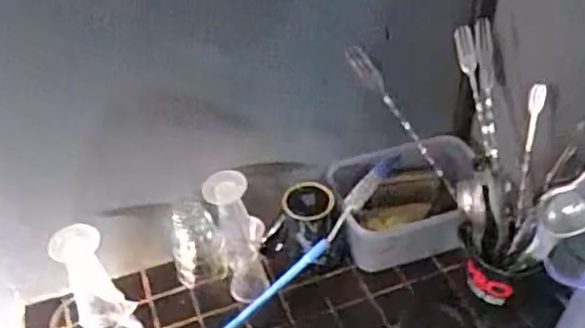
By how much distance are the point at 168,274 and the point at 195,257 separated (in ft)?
0.270

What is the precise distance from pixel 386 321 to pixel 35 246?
436 mm

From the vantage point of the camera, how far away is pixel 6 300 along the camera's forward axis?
2.493ft

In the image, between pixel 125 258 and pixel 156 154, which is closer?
pixel 156 154

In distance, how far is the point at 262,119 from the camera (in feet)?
2.235

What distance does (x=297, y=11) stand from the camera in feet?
1.646

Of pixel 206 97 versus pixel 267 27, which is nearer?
pixel 267 27

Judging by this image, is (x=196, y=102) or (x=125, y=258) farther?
(x=125, y=258)

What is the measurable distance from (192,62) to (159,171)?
0.176 m

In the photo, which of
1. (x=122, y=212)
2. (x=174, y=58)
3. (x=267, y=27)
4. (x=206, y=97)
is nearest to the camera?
(x=267, y=27)

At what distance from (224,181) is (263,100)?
0.479ft

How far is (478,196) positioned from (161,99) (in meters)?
0.344

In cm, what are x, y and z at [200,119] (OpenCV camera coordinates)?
(-10.3, -4.9, 68.6)

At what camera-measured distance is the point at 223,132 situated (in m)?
0.704

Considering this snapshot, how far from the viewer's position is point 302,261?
2.389ft

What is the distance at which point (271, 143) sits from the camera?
733 mm

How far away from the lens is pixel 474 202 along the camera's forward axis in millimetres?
623

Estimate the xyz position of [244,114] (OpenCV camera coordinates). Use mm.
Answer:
(-53, -54, 676)

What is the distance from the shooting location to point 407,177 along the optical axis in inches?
32.90

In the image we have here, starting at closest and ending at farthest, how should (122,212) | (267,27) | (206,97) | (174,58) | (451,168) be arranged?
1. (267,27)
2. (174,58)
3. (206,97)
4. (122,212)
5. (451,168)

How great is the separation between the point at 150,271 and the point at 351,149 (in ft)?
1.012

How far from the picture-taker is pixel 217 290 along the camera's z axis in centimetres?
80.0

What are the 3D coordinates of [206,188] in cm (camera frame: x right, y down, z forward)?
(-10.4, 2.9, 74.0)
